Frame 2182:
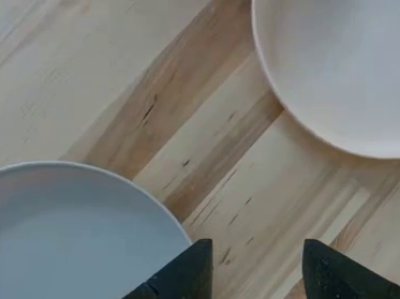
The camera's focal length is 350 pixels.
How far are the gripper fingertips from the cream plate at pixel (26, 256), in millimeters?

184

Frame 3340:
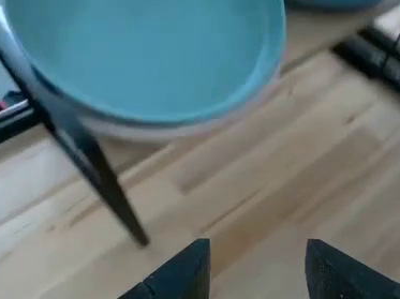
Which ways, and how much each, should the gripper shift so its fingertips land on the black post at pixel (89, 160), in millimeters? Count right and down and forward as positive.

[-92, -6, 97]

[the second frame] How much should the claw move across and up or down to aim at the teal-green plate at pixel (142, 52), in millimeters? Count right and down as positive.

[-75, -67]

